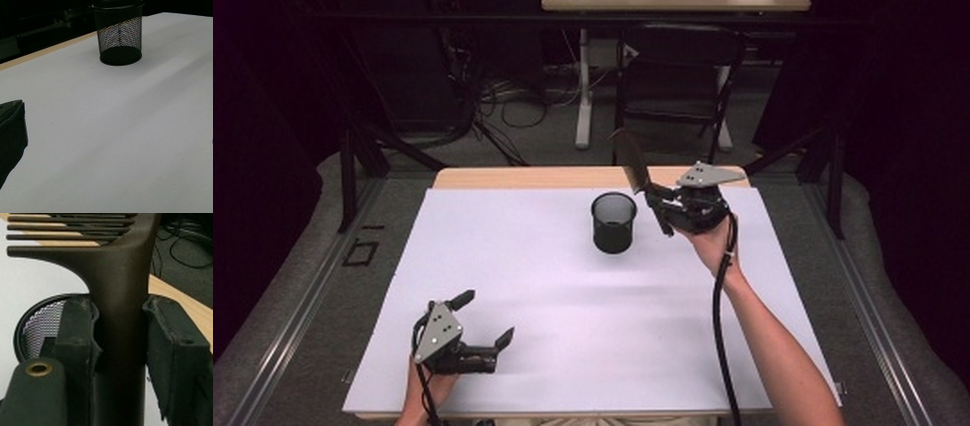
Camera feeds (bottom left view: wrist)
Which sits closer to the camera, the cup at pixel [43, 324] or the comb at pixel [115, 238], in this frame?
the comb

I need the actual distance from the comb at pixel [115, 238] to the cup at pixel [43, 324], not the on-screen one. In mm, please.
162 mm

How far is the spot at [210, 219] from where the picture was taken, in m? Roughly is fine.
1.72 m

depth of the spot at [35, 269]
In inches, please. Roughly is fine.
17 in

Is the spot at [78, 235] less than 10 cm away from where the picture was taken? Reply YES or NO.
YES

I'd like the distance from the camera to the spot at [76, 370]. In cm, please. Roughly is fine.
7 cm

